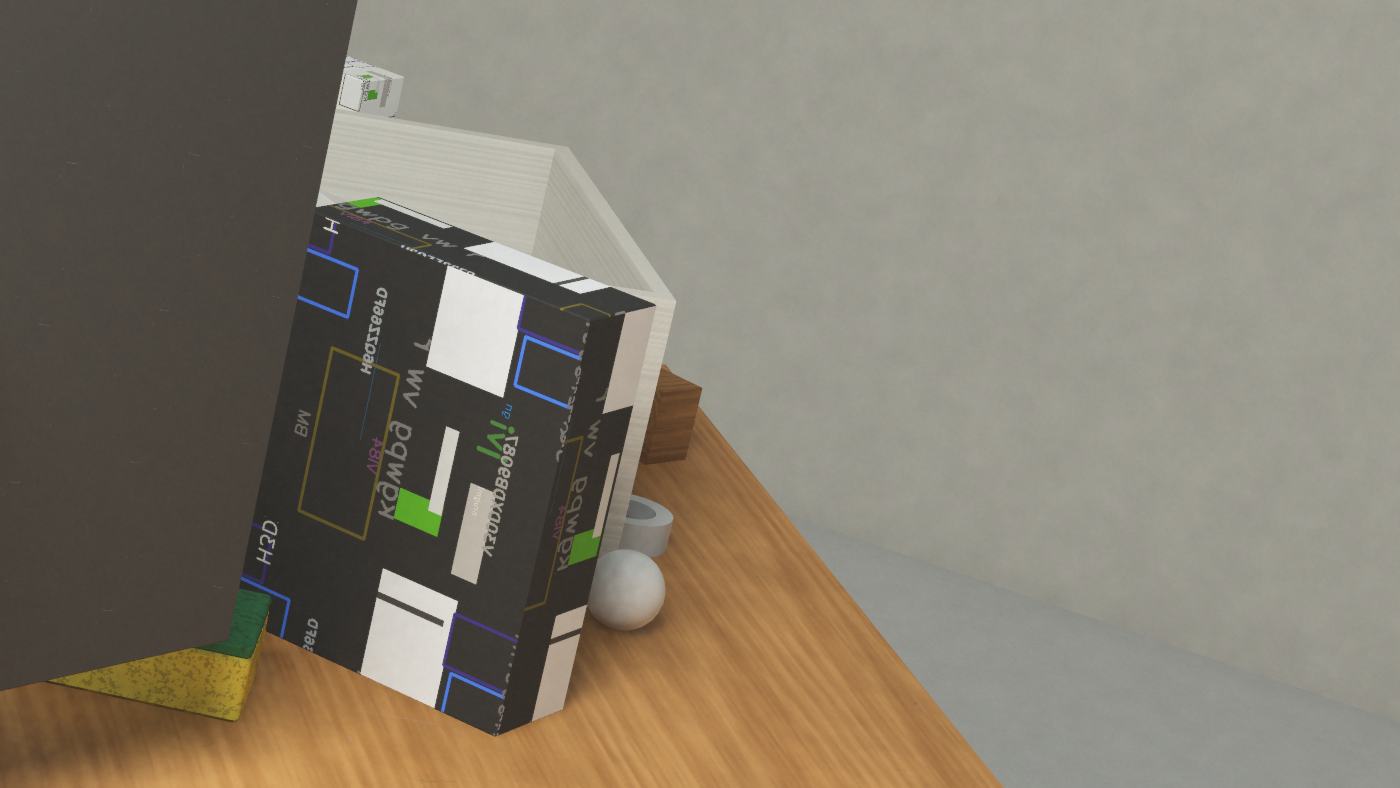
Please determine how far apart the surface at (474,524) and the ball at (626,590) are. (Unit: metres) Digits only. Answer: 0.18
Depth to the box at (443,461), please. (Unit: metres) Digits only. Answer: 1.72
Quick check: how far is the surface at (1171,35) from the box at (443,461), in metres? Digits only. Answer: 3.04
